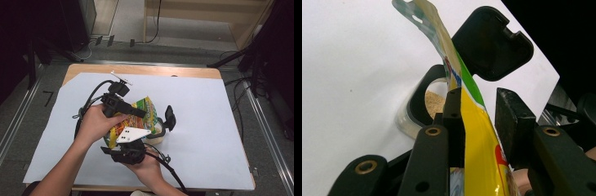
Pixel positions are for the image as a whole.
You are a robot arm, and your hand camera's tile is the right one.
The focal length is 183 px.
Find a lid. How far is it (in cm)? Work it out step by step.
Pixel: (492, 44)
Edge pixels: (464, 22), (514, 70)
Size in the image = √((514 - 464)² + (70 - 22)²) = 69 px
Real size ≈ 7.1 cm
Depth = focal length × real size / size in the image = 183 × 7.1 / 69 = 18.8 cm
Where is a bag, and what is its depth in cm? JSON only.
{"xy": [473, 126], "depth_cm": 8.0}
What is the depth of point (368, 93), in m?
0.239
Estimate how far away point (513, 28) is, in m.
0.427
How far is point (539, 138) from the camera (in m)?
0.069
